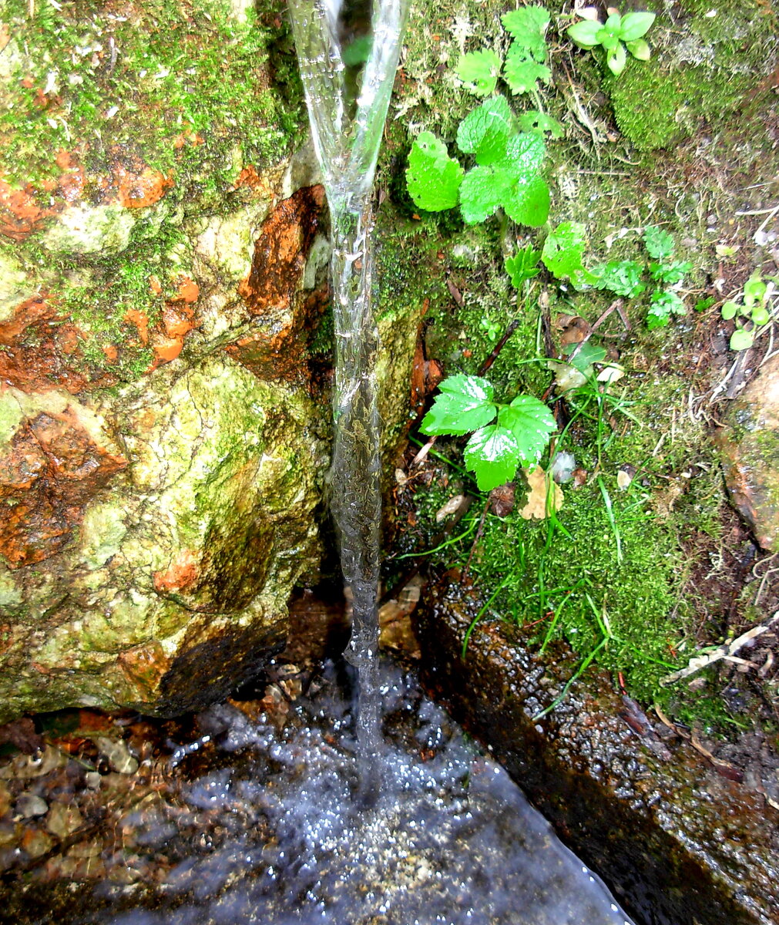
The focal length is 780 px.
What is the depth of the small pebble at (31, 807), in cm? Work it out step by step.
Endpoints: (15, 806), (48, 806)
Actual size ≈ 2.0 cm
Size in the image = 48 - 15 = 33 px
Distance = focal length × actual size / size in the image = 780 × 2.0 / 33 = 47.3 cm
